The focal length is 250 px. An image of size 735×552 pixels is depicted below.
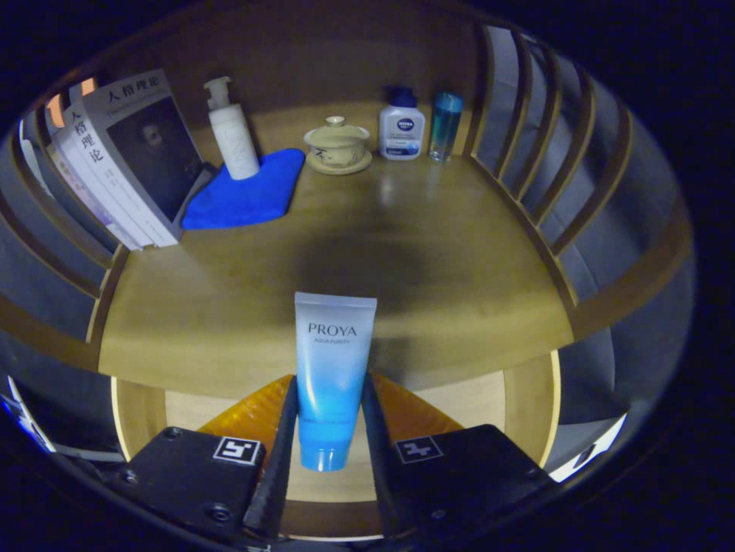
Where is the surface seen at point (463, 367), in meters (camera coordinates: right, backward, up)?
(0.078, -0.171, -0.081)

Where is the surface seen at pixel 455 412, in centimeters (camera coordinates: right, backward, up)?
(12.0, -25.1, -19.4)

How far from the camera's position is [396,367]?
171mm

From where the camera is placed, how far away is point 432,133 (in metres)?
0.295

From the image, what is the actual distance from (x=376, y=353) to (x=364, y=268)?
8.4 cm

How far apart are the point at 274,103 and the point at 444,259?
0.301 m

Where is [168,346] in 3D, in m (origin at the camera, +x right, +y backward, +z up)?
(-0.180, -0.161, -0.076)

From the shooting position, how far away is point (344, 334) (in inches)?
4.59

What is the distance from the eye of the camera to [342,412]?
11.1cm

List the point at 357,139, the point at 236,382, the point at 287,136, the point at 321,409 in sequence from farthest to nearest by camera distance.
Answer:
the point at 287,136 → the point at 357,139 → the point at 236,382 → the point at 321,409

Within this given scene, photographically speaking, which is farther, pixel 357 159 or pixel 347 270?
pixel 357 159

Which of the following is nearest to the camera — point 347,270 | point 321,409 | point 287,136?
point 321,409

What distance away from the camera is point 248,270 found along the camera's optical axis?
0.691 ft

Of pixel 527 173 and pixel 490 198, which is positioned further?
pixel 490 198

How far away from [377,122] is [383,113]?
31 millimetres

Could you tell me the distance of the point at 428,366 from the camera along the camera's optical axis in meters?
0.171

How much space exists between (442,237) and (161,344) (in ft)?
0.992

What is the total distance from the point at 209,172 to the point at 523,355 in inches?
18.46

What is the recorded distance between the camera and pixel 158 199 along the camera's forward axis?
0.184 m

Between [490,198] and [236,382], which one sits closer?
[236,382]

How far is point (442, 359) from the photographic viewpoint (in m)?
0.174

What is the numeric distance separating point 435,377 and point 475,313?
0.071 metres

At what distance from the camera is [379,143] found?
30.1 centimetres
